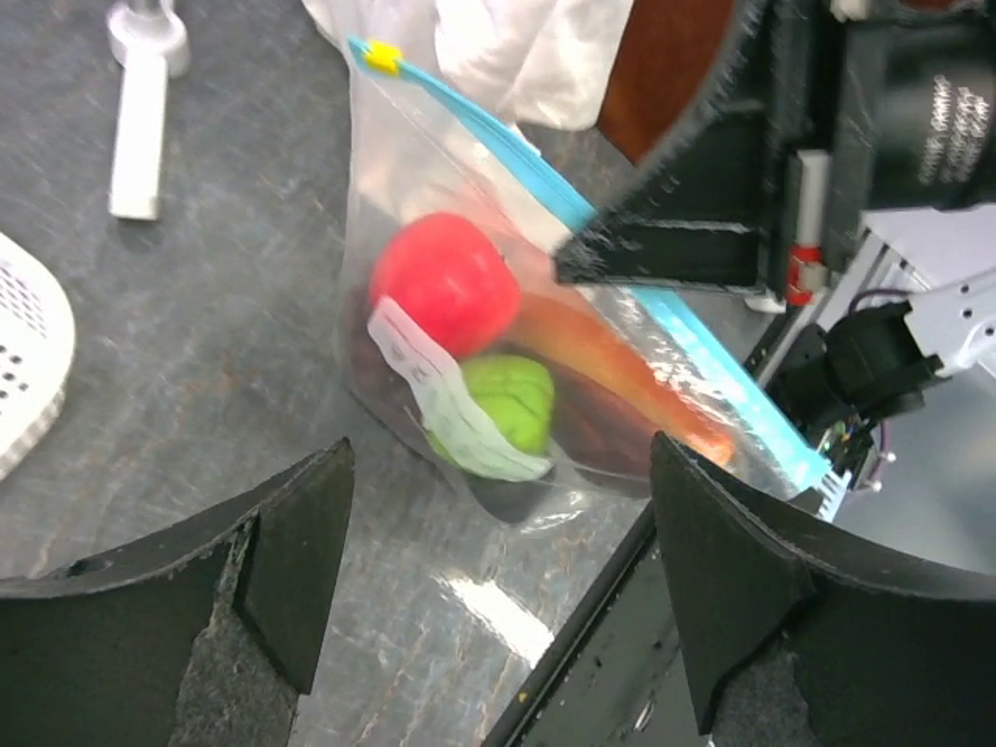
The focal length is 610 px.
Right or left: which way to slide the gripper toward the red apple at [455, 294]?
left

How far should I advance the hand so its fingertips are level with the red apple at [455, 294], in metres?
0.110

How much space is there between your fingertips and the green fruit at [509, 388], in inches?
4.4

